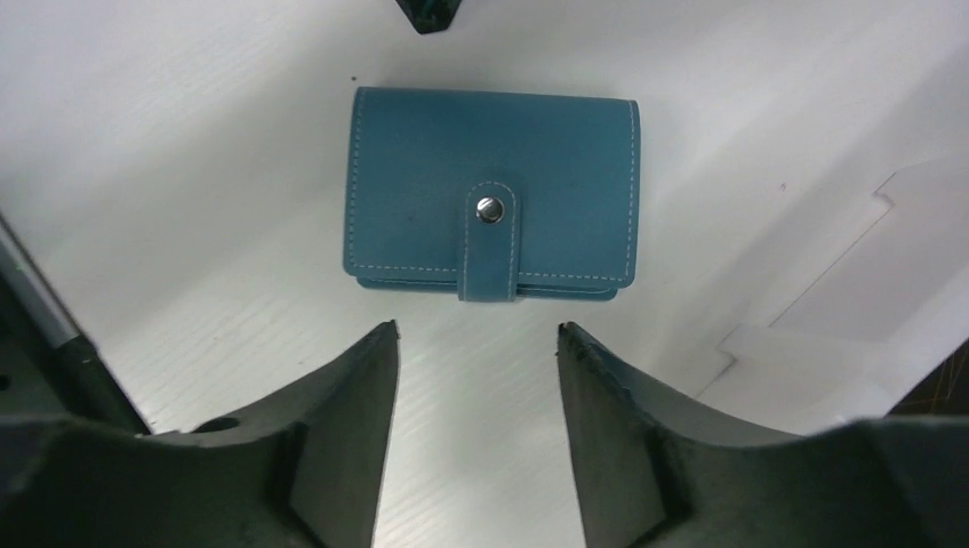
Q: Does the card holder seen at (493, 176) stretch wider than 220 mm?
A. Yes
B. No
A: B. No
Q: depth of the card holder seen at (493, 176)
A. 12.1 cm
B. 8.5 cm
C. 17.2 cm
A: C. 17.2 cm
